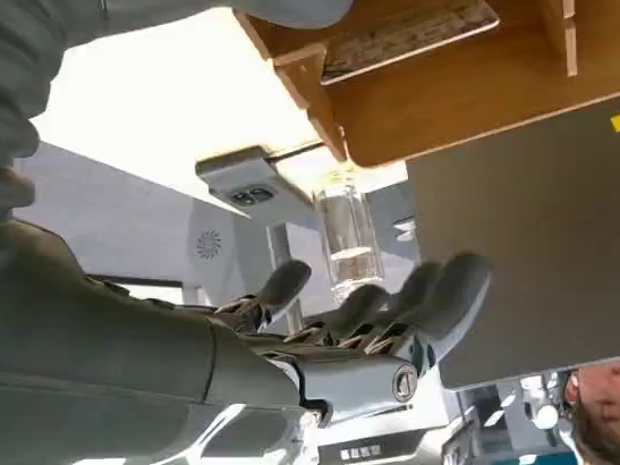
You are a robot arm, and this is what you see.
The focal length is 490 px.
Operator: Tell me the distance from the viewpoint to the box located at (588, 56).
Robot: Maybe 182 millimetres.
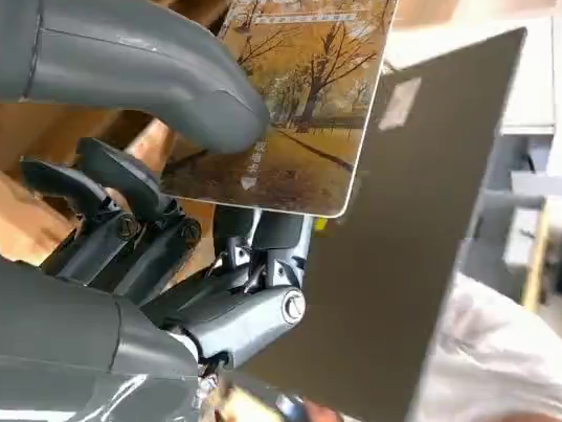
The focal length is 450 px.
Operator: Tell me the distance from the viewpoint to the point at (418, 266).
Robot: Maybe 321 millimetres.
